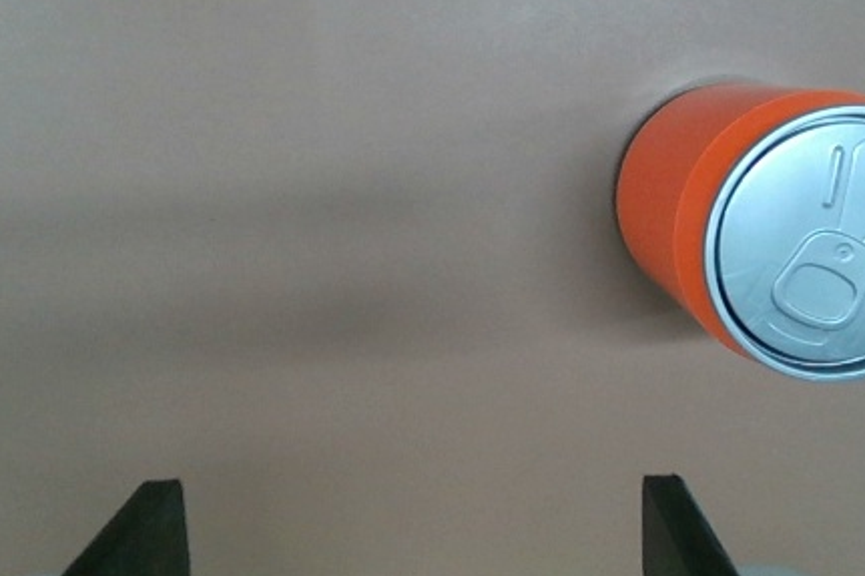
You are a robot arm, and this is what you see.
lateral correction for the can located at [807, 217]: right
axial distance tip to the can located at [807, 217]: 0.29 m
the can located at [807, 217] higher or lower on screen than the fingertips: higher
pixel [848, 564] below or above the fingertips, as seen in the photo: below
